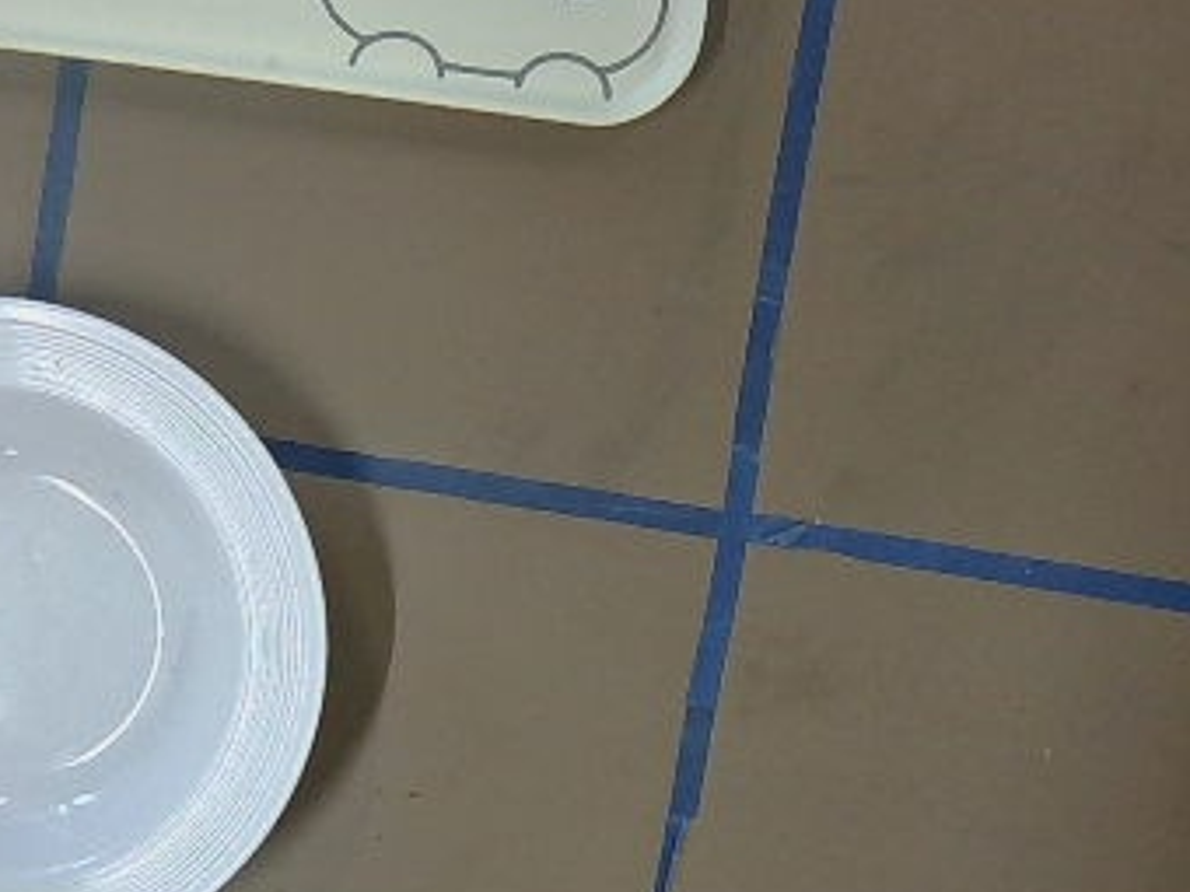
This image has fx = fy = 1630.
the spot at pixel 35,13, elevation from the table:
0.0 inches
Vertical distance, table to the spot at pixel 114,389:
1.2 inches
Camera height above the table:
21.7 inches
